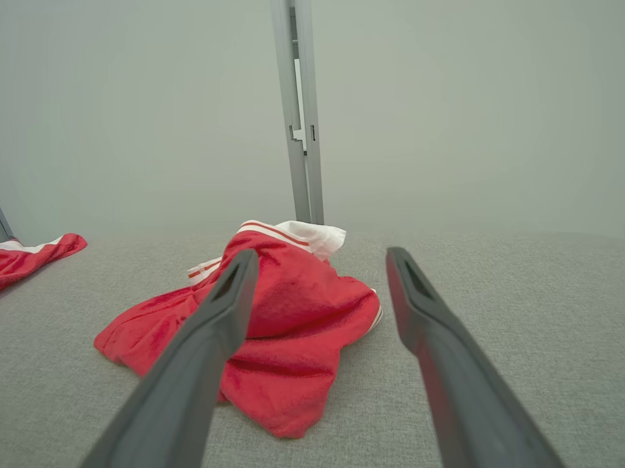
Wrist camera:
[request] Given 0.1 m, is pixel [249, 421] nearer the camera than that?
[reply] Nope.
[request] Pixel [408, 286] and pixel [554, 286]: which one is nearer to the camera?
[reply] Pixel [408, 286].
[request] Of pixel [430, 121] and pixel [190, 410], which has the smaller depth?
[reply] Pixel [190, 410].
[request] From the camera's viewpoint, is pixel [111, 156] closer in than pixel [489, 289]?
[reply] Nope.
